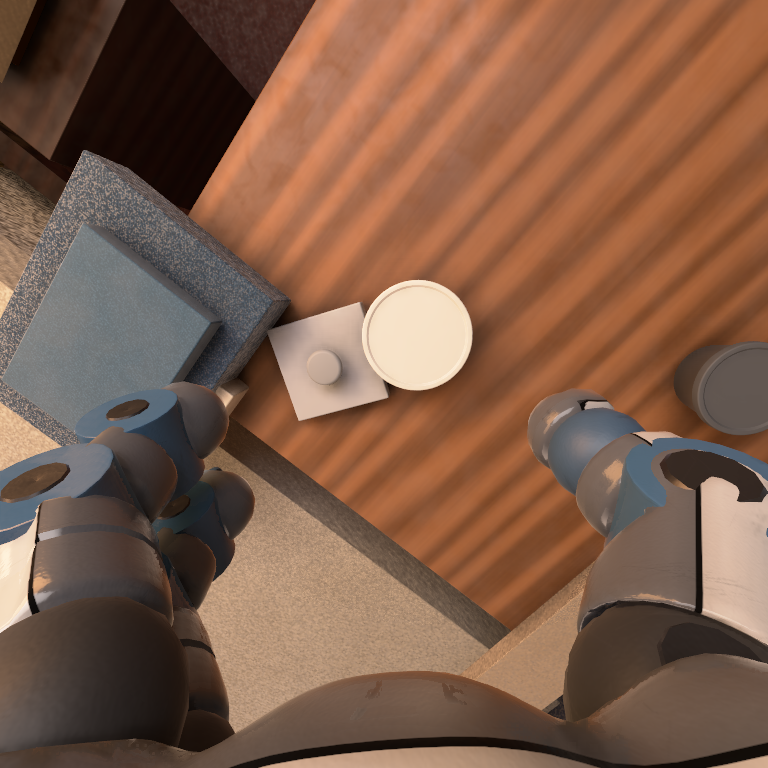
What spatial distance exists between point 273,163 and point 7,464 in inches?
26.82

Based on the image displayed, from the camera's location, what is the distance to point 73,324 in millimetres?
386

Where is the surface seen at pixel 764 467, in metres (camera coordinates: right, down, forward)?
(0.070, 0.015, 0.071)

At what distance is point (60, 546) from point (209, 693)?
3.8 centimetres

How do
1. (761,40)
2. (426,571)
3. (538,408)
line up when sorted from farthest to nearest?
(426,571), (761,40), (538,408)

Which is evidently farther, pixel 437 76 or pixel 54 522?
pixel 437 76

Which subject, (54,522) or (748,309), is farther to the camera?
(748,309)

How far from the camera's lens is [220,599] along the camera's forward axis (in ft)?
2.219

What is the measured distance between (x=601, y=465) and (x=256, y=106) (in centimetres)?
48.0

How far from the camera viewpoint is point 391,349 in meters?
0.401

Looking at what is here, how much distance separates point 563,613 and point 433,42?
66.2 cm

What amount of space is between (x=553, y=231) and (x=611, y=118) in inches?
4.47

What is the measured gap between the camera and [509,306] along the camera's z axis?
0.427 m

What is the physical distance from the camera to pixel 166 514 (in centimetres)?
9.9

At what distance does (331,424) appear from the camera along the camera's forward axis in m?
0.479

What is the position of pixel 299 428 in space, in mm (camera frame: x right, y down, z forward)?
(-107, 56, 484)

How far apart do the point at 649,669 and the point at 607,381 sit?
45.4cm

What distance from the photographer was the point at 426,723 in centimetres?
3.0

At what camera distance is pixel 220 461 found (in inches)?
24.08

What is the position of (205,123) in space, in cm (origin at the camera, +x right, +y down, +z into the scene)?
(-40.2, -58.7, 86.1)

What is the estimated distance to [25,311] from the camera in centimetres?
41.3

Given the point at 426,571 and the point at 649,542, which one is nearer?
the point at 649,542

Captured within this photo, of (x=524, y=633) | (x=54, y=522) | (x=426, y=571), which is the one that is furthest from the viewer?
(x=426, y=571)
